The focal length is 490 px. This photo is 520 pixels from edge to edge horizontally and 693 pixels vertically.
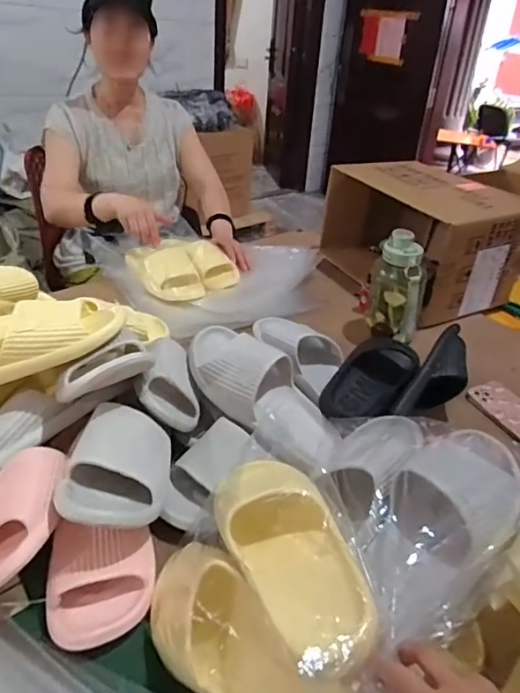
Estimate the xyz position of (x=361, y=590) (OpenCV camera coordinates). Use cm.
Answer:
(8.4, 19.5, 41.7)

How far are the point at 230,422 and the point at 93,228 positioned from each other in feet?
2.16

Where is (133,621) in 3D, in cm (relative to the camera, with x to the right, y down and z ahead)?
(-12.2, 26.7, 53.1)

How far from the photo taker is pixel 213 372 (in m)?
0.70

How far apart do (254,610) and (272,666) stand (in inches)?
1.58

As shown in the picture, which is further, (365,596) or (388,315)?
(388,315)

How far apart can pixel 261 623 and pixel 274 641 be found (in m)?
0.02

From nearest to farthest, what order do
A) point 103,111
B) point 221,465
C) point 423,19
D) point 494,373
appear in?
1. point 221,465
2. point 494,373
3. point 103,111
4. point 423,19

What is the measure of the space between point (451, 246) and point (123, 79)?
2.871ft

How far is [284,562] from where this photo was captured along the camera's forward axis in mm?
450

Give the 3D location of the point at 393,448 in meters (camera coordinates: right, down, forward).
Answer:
(0.144, 0.107, 0.532)

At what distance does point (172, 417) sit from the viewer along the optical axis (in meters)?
0.67

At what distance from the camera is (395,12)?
7.339 ft

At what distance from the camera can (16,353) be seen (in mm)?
573

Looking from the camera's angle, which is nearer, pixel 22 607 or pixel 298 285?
pixel 22 607

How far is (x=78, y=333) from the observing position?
596 millimetres

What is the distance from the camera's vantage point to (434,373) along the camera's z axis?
2.429 feet

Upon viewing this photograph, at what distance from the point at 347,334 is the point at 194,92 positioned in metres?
1.80

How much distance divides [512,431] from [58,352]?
65.6 centimetres

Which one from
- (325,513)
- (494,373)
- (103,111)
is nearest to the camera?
(325,513)

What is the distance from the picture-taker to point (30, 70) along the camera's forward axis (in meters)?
2.05

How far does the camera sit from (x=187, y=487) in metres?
0.65

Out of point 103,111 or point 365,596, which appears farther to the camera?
point 103,111
